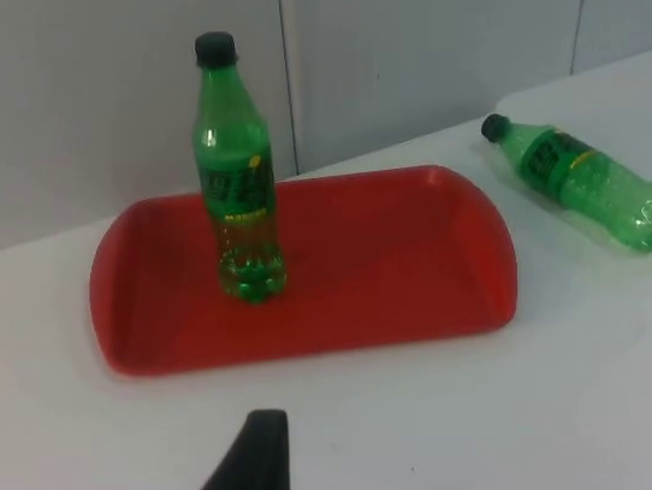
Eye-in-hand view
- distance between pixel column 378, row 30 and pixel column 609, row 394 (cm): 46
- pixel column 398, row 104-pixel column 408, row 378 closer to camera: pixel column 408, row 378
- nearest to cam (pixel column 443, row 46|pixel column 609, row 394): pixel column 609, row 394
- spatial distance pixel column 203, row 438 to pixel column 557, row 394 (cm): 27
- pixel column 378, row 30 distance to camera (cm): 82
